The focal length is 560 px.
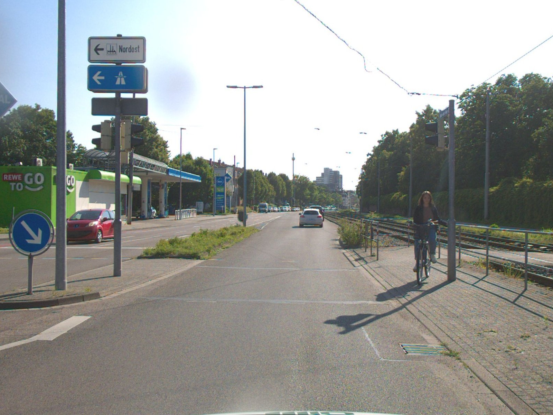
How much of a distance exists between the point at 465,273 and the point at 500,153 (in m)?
48.3

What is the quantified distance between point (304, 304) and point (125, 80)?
5967 mm

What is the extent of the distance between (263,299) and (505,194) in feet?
122

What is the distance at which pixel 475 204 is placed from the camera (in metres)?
49.5

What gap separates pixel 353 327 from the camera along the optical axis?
23.3ft

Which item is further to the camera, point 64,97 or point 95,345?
point 64,97

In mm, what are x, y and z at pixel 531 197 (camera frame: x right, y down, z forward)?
(17088, -629, 37251)

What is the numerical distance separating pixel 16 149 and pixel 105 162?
1130 inches

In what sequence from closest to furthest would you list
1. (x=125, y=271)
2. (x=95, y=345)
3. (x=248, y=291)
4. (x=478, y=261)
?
(x=95, y=345)
(x=248, y=291)
(x=125, y=271)
(x=478, y=261)

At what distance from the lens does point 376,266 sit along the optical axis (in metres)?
14.0

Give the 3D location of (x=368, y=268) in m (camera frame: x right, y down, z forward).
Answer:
(2.30, 1.44, 13.86)

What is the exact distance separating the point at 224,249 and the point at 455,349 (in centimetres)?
1346

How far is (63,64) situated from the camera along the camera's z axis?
930 cm

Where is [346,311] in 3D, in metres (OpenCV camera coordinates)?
(1.02, 1.46, 8.20)

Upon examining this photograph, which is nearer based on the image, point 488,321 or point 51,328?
point 51,328

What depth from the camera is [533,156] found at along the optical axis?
56.1 meters

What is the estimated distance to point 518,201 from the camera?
39540 millimetres

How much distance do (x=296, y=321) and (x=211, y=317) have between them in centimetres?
120

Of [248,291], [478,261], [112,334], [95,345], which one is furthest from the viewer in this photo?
[478,261]

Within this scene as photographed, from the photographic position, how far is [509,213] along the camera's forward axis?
41247 mm

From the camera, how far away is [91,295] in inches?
356

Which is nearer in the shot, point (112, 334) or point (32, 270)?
point (112, 334)

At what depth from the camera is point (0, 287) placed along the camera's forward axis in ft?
33.3
